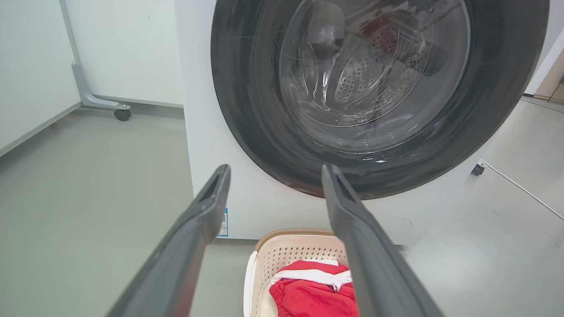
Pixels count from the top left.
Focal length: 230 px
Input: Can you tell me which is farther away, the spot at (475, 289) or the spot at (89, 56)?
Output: the spot at (89, 56)
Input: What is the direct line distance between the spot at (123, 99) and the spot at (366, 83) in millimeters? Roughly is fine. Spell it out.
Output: one thousand one hundred seventy-four millimetres
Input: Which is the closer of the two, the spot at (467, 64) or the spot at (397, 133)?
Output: the spot at (467, 64)
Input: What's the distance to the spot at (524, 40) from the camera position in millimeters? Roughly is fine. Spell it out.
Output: three hundred twenty-one millimetres
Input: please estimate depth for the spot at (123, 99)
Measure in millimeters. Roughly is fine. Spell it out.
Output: one thousand one hundred nine millimetres
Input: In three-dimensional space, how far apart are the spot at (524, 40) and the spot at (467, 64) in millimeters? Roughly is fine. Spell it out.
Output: seventy-two millimetres
